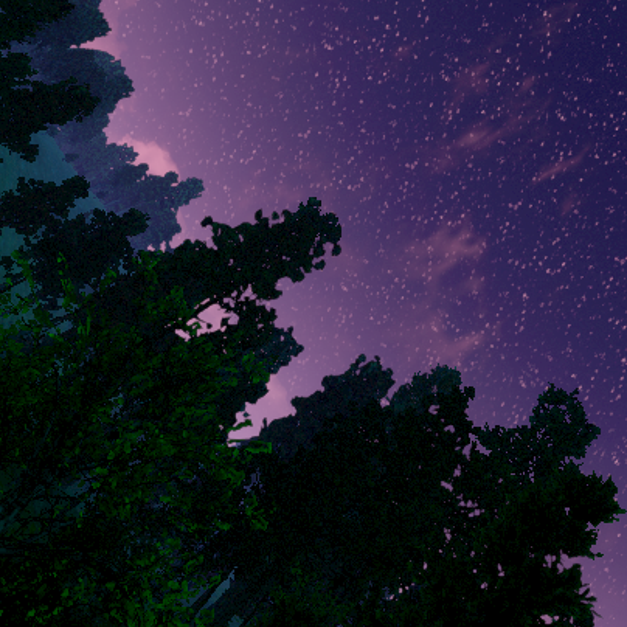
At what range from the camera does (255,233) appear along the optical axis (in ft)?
253

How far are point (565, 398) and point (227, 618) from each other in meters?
47.3

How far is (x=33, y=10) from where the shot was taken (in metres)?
70.7

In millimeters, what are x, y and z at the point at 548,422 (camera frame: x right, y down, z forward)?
(29519, 13561, 59097)

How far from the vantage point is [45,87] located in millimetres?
78183

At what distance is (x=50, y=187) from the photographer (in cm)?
8344

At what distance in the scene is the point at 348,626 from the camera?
16582 millimetres

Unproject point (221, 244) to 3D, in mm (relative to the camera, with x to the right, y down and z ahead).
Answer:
(-13305, -10617, 77158)

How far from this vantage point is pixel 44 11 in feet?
241

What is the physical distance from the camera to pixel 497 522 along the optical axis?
18.8m

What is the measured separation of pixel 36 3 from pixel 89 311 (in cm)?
8157

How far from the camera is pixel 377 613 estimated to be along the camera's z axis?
1552 cm

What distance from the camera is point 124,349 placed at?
16591 mm

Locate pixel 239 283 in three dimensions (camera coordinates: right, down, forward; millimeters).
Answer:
(-9714, -4386, 71354)
